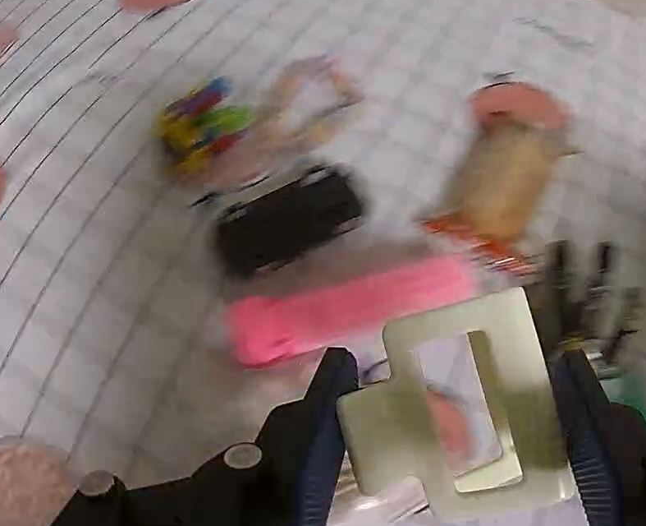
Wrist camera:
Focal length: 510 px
Query: What's the depth to the pink roller near 355,314? [metres] Format: JSON
Result: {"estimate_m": 0.22}
Query: Depth of the black toy car near 288,223 from the viewer? [metres] Format: JSON
Result: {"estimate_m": 0.24}
Query: The spot at 511,4 vs the spot at 182,382: is the first one nearer the camera? Format: JSON
Result: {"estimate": false}
Query: From the camera's viewpoint, is the spot at 597,281 closer in than the spot at 298,112? Format: JSON
Result: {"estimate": true}
